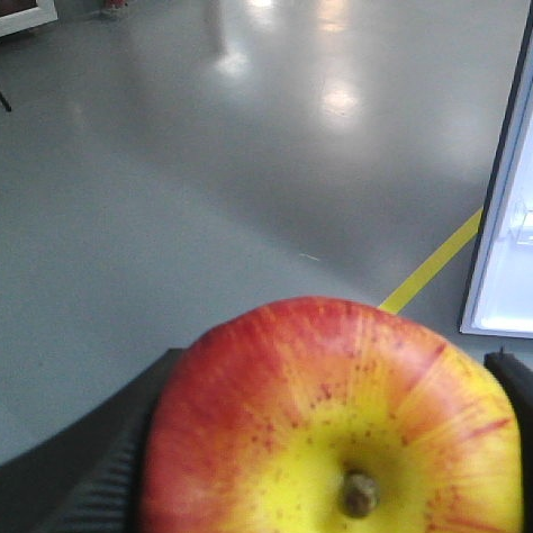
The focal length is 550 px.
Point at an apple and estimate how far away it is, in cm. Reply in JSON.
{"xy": [317, 418], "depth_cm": 8.9}
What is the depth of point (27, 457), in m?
0.08
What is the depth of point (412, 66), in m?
2.81
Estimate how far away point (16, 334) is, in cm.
146.9
